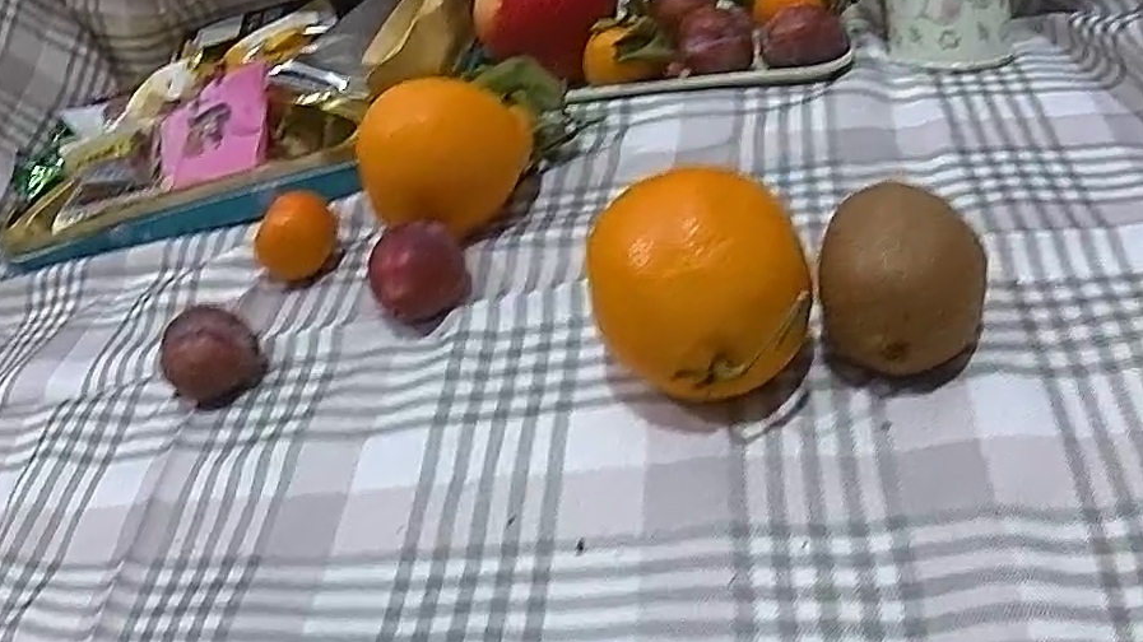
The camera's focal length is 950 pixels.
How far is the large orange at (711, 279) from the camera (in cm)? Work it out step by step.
Actual span ≈ 6.5 cm
Endpoints: (594, 319), (803, 249)
Span in the image = √((803 − 594)² + (319 − 249)²) = 220 px
Distance = focal length × actual span ÷ span in the image = 950 × 6.5 ÷ 220 = 28.1 cm
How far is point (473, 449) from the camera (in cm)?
30.5
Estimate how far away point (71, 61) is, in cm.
56.3
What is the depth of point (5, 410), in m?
0.39
